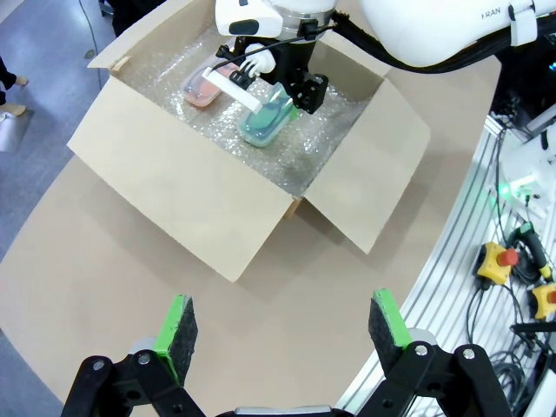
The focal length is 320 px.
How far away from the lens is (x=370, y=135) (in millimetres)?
420

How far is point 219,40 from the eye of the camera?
54.7 centimetres

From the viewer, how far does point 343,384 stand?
16.73 inches

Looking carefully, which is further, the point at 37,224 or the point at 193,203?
the point at 37,224

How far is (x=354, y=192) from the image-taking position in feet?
1.32

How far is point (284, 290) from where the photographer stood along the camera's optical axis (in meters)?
0.46

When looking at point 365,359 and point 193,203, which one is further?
point 365,359

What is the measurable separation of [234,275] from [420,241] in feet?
1.04

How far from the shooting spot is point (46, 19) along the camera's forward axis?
1594 millimetres

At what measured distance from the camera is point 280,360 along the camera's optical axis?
428 mm

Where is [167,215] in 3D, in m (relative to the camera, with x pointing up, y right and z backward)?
(-0.004, -0.142, -0.390)

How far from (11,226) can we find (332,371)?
1672mm

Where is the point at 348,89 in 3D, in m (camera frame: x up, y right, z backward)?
(0.219, 0.126, -0.518)

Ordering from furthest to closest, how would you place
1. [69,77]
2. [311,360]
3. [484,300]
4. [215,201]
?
[69,77]
[484,300]
[311,360]
[215,201]

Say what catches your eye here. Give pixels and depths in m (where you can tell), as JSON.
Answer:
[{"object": "pink-red pack", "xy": [206, 84]}, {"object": "teal-green pack", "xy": [265, 122], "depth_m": 0.484}]

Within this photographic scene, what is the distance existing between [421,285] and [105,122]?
2.213 ft

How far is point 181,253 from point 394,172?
1.104 ft

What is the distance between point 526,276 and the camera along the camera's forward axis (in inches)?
24.97
